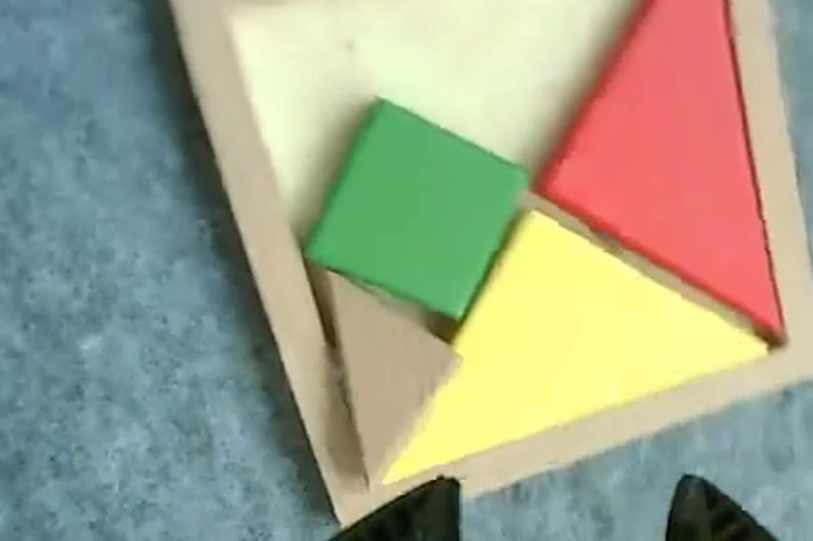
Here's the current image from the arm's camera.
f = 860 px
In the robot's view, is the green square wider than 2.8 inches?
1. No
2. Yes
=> 1
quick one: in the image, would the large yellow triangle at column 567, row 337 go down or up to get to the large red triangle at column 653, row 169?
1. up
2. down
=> 1
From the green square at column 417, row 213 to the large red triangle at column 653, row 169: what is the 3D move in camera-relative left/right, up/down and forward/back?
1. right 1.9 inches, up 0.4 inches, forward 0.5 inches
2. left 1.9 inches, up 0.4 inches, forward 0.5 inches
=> 1
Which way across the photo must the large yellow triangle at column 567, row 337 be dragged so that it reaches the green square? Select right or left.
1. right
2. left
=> 2
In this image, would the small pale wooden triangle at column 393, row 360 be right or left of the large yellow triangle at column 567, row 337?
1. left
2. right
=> 1
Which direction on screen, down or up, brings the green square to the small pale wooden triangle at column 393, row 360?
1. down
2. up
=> 1
